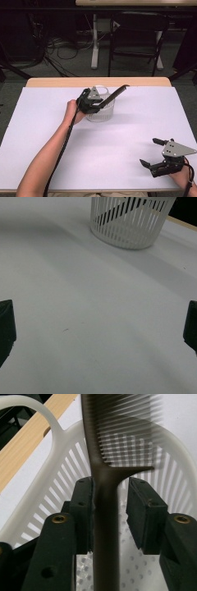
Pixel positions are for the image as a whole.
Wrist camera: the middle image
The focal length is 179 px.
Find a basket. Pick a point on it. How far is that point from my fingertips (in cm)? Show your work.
Where the fingertips would meet: pixel (98, 305), depth ≈ 11.2 cm
Basket: pixel (130, 222), depth ≈ 27.9 cm
Forward = object depth − fingertip depth = 27.9 − 11.2 = 16.7 cm
Right of the fingertips ≈ 6.4 cm
Down from the fingertips ≈ -12.1 cm
Distance = √(forward² + right² + down²) = √(16.7² + 6.4² + (-12.1)²) = 21.6 cm
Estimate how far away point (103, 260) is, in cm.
27.9
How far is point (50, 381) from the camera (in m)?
0.14
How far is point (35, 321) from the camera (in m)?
0.18
